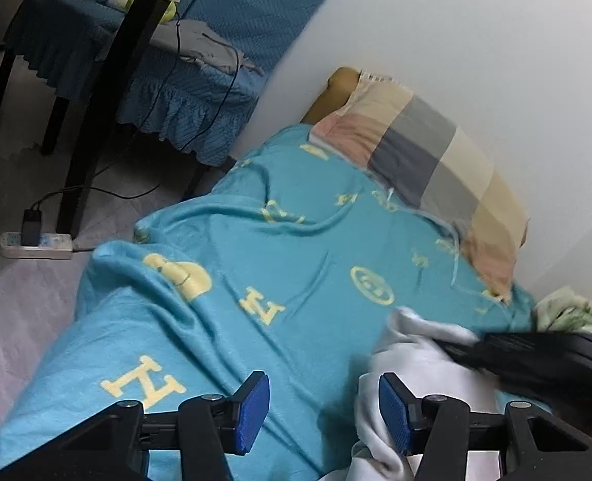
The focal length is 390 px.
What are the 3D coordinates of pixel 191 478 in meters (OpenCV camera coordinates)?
(-0.021, 0.044, 0.060)

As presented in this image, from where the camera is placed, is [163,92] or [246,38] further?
[246,38]

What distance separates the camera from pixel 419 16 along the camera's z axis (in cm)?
106.4

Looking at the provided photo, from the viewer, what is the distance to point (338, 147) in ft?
3.083

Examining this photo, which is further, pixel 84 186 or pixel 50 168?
pixel 50 168

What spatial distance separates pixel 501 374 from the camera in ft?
0.646

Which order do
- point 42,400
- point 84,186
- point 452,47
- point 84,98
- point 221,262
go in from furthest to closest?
point 452,47 → point 84,98 → point 84,186 → point 221,262 → point 42,400

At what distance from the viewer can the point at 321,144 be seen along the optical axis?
0.890 meters

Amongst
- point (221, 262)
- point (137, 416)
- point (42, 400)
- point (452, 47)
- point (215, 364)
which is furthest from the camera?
point (452, 47)

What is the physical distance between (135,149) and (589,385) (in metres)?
1.277

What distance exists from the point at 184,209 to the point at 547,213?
1341mm

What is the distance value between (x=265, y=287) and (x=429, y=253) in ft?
1.598

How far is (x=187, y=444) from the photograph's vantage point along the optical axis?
7.4 cm

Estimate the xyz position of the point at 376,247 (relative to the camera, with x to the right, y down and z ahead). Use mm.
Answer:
(134, 11, 639)

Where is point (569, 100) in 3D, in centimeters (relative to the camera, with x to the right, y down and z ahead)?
(95.1, -54.2, 105.2)

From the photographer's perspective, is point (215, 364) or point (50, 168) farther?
point (50, 168)

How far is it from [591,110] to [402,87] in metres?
0.746

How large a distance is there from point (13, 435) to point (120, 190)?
0.932 m

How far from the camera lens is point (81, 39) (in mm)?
751

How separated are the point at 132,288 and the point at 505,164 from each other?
129.0 centimetres

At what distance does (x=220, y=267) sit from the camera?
0.375 meters

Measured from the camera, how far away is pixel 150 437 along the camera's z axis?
86 mm

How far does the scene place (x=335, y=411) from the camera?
0.310 meters
